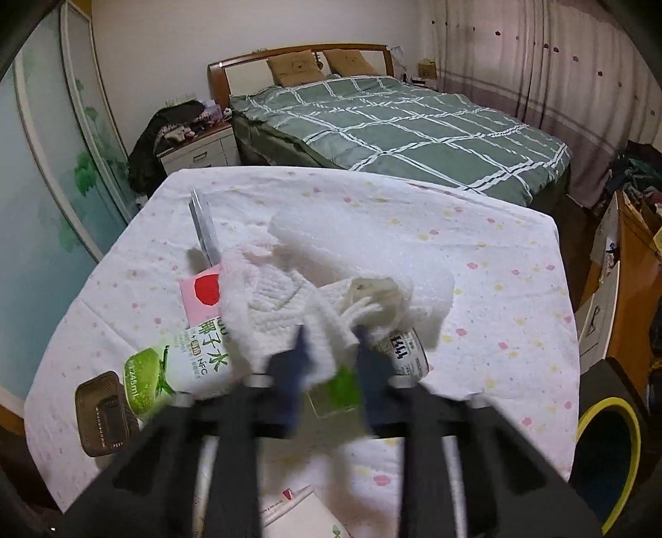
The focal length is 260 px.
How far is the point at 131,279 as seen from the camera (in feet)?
0.818

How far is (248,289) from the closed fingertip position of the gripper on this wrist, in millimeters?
64

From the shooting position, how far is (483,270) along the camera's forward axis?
0.706 ft

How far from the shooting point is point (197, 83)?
1.431m

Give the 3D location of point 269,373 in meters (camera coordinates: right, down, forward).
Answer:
(-0.020, 0.035, 0.081)

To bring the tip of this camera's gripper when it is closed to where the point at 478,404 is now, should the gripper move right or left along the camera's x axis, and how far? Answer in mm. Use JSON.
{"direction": "right", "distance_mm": 48}

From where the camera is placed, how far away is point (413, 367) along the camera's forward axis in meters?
0.125

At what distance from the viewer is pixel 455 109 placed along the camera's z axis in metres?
1.283

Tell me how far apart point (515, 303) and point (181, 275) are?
0.341 metres

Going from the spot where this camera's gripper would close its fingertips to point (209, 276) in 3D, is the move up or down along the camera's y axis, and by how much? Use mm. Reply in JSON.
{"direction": "up", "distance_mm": 32}

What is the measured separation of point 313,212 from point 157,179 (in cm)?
190.5

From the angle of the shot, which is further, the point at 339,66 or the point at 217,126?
the point at 339,66

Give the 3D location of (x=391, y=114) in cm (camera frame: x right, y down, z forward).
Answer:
(33.6, -83.7, 114.8)

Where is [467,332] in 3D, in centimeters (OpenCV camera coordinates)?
(11.2, 5.0, 17.9)

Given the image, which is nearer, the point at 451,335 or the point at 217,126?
the point at 451,335

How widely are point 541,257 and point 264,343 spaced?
11.10 inches

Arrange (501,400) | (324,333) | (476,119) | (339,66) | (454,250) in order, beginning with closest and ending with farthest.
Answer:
(324,333) → (501,400) → (454,250) → (476,119) → (339,66)

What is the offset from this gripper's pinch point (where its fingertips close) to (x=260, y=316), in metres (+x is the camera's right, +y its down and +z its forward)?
(-0.037, -0.012, 0.003)

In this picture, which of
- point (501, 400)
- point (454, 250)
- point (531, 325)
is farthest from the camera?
point (454, 250)

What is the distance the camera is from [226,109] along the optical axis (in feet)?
5.222

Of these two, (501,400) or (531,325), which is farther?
(531,325)

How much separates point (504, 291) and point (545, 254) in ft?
0.276

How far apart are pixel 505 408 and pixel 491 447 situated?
5.33 inches

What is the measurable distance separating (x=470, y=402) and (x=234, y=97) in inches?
87.98

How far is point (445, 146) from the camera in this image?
813 mm

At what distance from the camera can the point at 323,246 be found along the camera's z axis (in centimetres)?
17.8

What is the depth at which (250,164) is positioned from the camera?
5.286 feet
